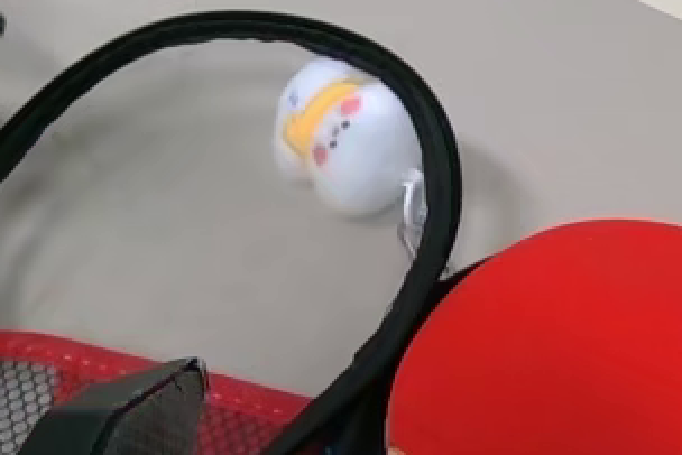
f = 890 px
Hey, how wide's the white plush toy @ 346,137 (millimetres)? No need to be exact.
About 57 mm.

